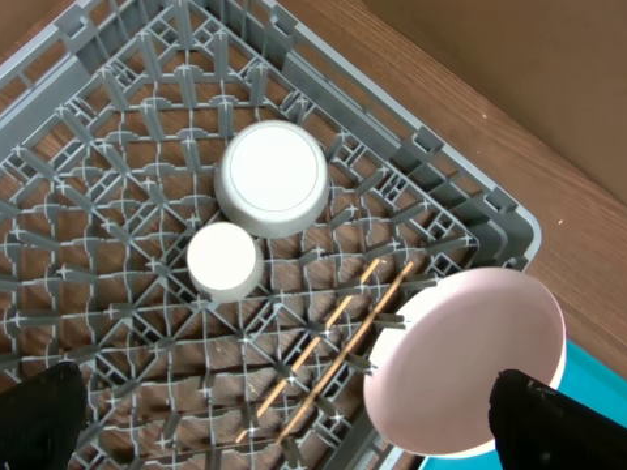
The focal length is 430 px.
Camera distance of the spot at 478,217?
Approx. 48.2cm.
Tell me how far it is between the spot at 474,371 and the spot at 478,217.
Approx. 18.5cm.
What depth would a depth sensor at the camera report for the spot at 101,195?
Approx. 44.1cm.
For this photo, is the spot at 487,145 or the spot at 226,201 closer to the camera?
The spot at 226,201.
How far from the camera would you say the spot at 451,381 is?
Approx. 37.1cm.
Quick check: how far is the spot at 226,201 from the spot at 115,359?
Approx. 19.8cm.
Give me the direct distance from the spot at 487,145 to the spot at 101,195.
Approx. 47.0cm.
What's the camera depth reading for the spot at 474,371?
Approx. 36.4cm.
